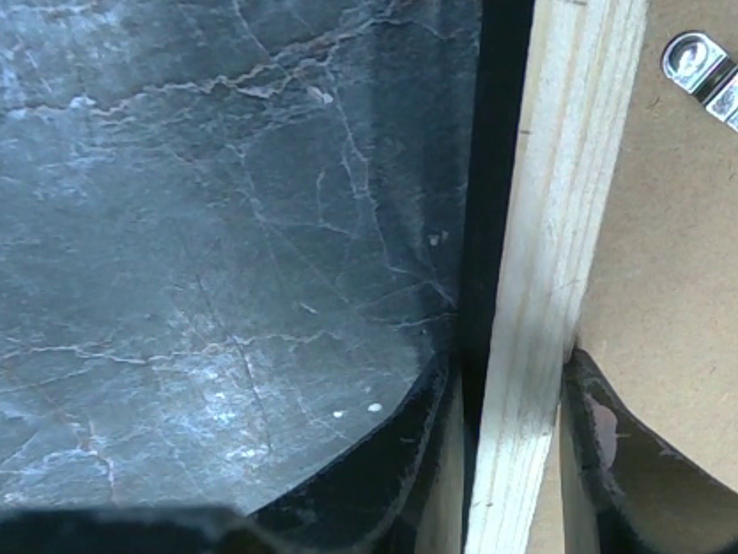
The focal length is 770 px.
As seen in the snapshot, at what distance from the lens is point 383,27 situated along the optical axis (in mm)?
105

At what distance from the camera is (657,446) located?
0.089 metres

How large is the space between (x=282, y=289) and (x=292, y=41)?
45mm

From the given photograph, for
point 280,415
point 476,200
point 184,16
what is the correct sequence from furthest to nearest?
point 280,415 → point 476,200 → point 184,16

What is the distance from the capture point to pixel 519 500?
0.162 m

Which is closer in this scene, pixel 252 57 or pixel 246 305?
pixel 252 57

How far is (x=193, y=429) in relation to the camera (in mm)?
156

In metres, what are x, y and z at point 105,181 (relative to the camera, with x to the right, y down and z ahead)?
(-0.036, -0.014, 0.117)

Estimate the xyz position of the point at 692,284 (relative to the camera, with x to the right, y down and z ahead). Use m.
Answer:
(0.064, 0.001, 0.142)

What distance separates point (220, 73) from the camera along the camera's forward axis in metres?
0.107

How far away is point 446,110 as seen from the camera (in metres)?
0.115

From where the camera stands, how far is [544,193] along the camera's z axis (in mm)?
117

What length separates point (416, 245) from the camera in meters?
0.132

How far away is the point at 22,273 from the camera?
126 mm

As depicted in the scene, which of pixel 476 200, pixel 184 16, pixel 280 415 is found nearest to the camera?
pixel 184 16

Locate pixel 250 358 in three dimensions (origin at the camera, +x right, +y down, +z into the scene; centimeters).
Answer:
(-2.0, 1.5, 14.5)

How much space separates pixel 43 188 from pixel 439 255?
0.198 ft

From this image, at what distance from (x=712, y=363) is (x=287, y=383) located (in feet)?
0.297

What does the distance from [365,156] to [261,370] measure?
0.162ft

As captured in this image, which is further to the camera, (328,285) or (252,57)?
(328,285)

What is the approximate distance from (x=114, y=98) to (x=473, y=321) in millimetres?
71

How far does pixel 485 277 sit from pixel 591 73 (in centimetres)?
4.2
